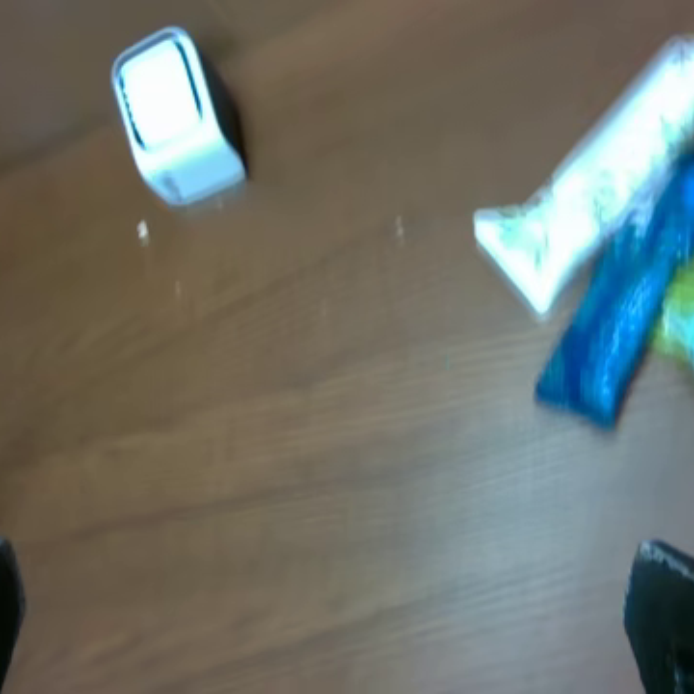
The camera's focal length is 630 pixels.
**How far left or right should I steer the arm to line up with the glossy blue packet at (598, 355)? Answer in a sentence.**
Centering the tool tip on the glossy blue packet at (598, 355) calls for a sideways translation of 16.7 centimeters to the right.

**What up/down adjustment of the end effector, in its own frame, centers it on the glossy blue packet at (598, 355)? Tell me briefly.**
It's 9.3 centimeters down in the gripper's frame.

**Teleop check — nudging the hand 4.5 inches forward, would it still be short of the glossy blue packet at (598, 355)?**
Yes.

